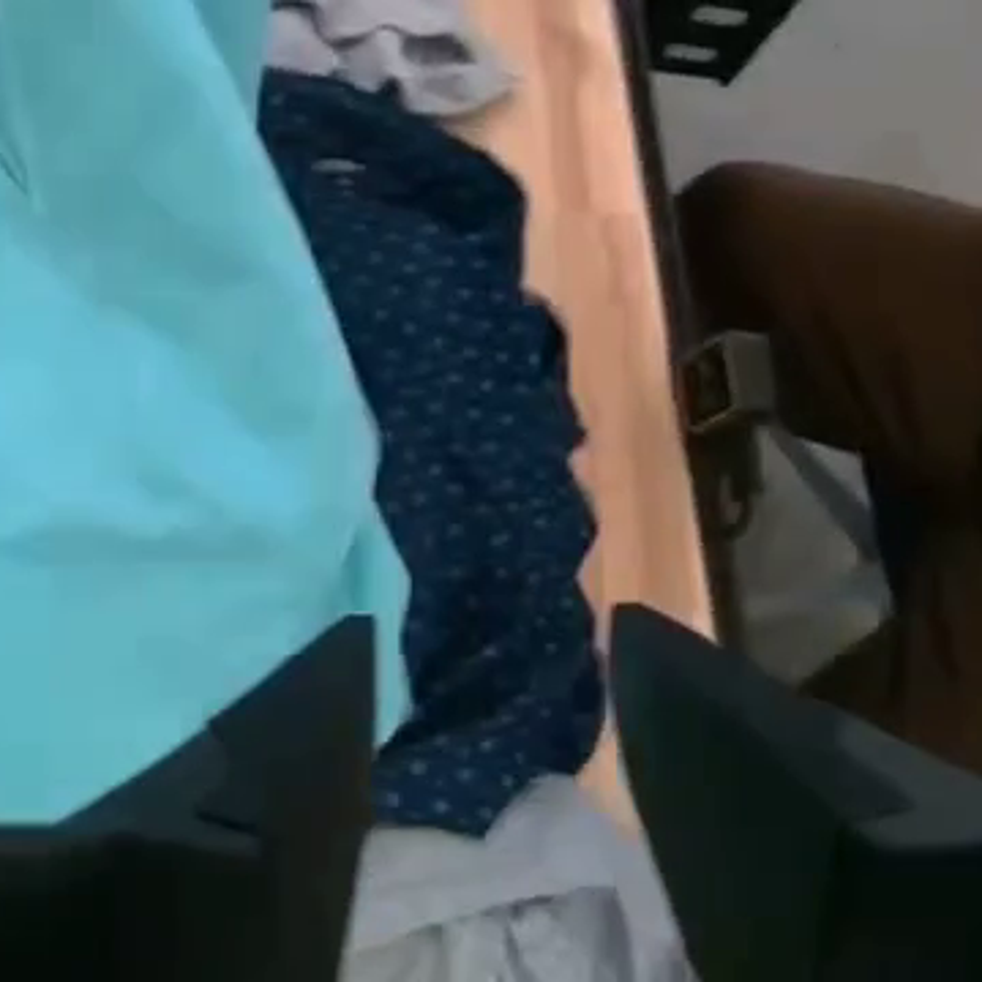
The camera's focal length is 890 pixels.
<question>The navy garment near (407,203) sideways from the fingers: how far in cm? Count right as positive.</question>
<answer>-1.0</answer>
<question>Robot, how far forward along the gripper's axis is the navy garment from your fingertips in cm?</question>
<answer>40.5</answer>
